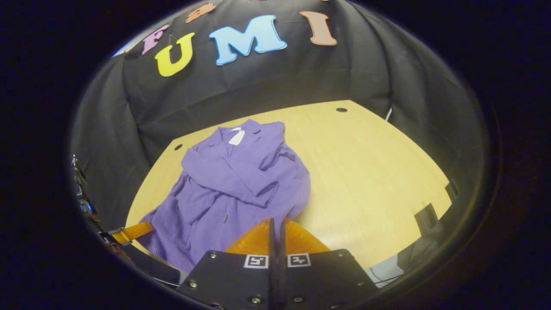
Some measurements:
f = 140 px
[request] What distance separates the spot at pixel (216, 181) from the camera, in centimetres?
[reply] Roughly 30.1 centimetres from the viewpoint.
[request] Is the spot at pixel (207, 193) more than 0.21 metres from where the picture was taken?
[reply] Yes
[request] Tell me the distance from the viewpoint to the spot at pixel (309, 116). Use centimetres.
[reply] The camera is 55.4 centimetres from the spot at pixel (309, 116).
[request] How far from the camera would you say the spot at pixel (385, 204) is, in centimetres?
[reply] 20.5 centimetres or so.
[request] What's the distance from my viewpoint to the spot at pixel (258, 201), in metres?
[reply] Depth: 0.264 metres.
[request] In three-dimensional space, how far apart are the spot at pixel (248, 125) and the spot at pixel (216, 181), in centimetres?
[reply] Around 31.8 centimetres, point to point.
